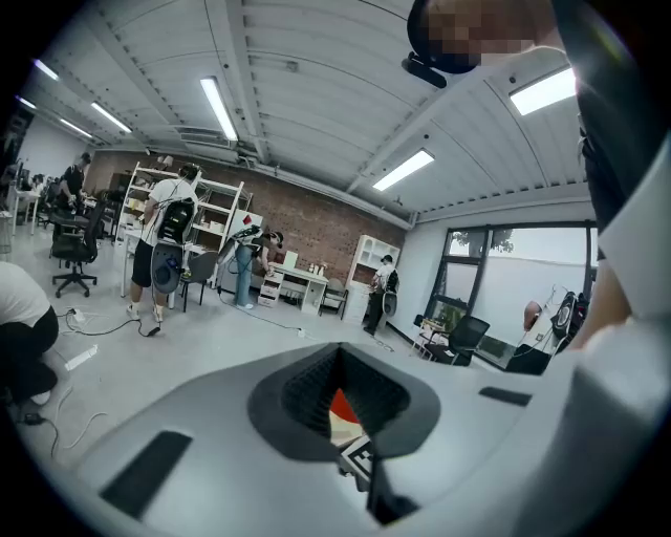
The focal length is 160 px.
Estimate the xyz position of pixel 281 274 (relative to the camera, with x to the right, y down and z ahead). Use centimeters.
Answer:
(-92.4, 12.5, 259.3)

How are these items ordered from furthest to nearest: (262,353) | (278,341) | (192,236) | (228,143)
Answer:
(192,236) > (228,143) > (278,341) > (262,353)

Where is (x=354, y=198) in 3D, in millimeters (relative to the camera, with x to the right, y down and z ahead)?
(377, -1368, 3004)

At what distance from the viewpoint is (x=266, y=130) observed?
1.89 m

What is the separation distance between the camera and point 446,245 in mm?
2821

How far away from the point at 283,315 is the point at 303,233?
5.475 ft

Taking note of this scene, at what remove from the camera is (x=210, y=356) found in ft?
3.34

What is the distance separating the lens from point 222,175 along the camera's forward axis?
102.55 inches

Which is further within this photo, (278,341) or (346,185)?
(346,185)

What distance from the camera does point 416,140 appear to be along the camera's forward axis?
1.46 m

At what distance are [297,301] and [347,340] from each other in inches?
55.56

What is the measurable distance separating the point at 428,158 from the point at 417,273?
2.38 meters

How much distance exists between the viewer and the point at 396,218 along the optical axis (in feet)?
10.81

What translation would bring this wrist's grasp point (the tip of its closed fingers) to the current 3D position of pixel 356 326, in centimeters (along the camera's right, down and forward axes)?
(39.6, 110.2, 281.1)

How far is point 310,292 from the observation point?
3.05 metres

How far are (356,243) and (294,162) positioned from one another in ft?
7.10

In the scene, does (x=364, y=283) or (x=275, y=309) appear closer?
(x=275, y=309)

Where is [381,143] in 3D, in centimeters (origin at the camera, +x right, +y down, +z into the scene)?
(59.5, -163.7, 173.1)

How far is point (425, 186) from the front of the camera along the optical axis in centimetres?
228.7

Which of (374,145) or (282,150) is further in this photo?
(282,150)

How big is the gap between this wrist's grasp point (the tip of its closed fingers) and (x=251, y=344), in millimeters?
1740

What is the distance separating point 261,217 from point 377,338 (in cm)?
289.1

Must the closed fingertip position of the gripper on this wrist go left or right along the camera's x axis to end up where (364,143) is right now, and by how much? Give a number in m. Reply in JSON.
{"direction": "right", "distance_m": 0.380}

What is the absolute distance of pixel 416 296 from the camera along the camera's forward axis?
305.2 cm

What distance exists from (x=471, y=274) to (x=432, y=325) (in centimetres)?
121.0

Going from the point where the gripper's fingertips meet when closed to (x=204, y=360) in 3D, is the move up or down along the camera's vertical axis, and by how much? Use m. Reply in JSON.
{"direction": "down", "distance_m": 0.702}

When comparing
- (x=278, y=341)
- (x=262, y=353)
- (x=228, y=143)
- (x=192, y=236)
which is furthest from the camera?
(x=192, y=236)
